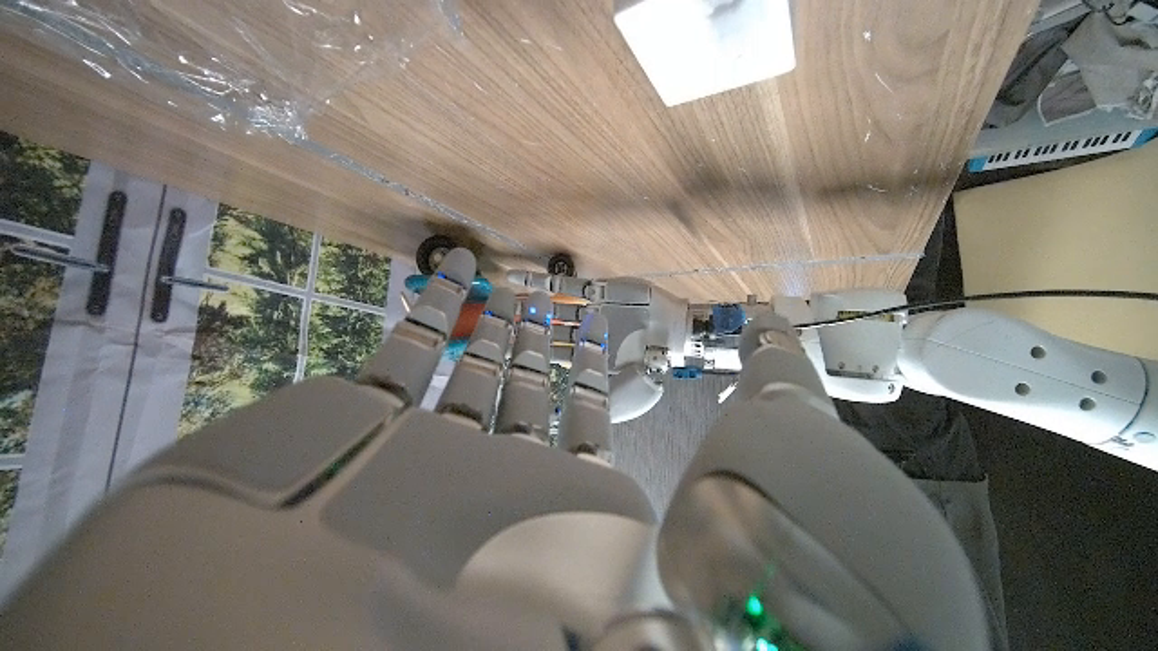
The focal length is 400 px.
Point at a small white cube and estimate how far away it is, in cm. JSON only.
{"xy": [704, 42], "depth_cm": 14.9}
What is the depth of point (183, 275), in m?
0.472
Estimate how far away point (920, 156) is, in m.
0.297
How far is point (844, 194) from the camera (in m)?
0.357
